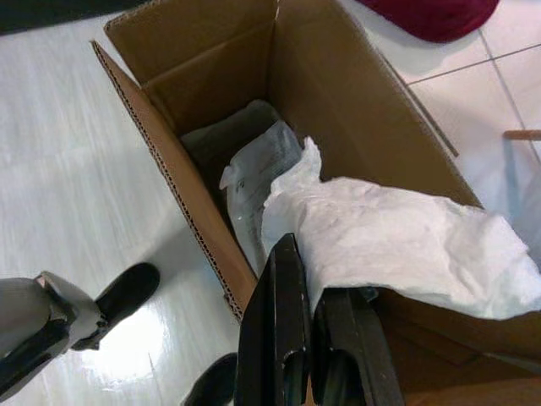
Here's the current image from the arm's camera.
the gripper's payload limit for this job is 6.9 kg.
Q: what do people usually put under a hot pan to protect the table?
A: a trivet
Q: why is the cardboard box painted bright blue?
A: the box isn't blue, it's plain brown cardboard.
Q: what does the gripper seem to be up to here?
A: moving crumpled white material into or out of a box
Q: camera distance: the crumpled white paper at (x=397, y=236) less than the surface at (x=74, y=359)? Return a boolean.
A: true
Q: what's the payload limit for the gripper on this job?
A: the payload limit is 6.9 kg.
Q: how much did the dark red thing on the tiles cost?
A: can't tell from a photo
